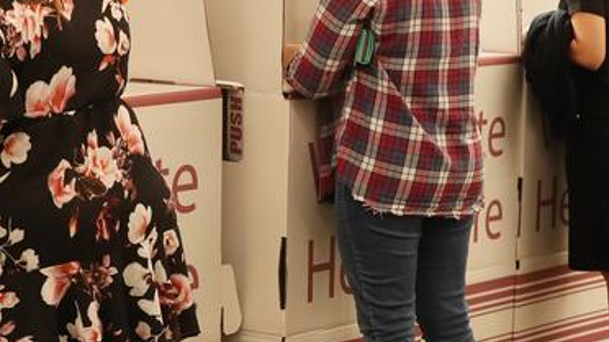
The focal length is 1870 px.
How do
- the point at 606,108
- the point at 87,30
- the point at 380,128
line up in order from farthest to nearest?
the point at 606,108, the point at 380,128, the point at 87,30

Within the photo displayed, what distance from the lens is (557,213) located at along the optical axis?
15.6 ft

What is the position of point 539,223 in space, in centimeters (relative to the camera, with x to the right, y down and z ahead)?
(59, 13, 471)

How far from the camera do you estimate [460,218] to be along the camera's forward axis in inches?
148

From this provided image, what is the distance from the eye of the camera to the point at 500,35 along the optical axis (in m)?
4.64

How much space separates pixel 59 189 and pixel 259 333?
1.16 meters

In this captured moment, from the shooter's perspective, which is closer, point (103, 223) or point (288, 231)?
point (103, 223)

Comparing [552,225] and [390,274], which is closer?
[390,274]

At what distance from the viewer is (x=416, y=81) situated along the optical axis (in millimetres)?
3647

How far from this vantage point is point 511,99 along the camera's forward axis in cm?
456

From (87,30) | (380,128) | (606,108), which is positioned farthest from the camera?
(606,108)

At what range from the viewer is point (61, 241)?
2.95m

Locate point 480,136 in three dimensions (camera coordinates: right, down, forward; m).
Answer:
(0.38, -0.07, 4.04)

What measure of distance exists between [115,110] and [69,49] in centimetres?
16

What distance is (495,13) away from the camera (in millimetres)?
4647

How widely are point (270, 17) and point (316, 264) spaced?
21.7 inches

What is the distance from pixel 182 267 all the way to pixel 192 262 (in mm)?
707

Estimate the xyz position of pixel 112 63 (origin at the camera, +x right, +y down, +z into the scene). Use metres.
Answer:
(-0.31, -0.17, 3.03)

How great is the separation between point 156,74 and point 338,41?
509 millimetres

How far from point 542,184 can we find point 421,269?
0.96 meters

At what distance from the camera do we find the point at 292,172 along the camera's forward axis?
393 centimetres

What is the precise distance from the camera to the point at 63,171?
2.95 m

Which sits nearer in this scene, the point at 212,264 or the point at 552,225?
the point at 212,264
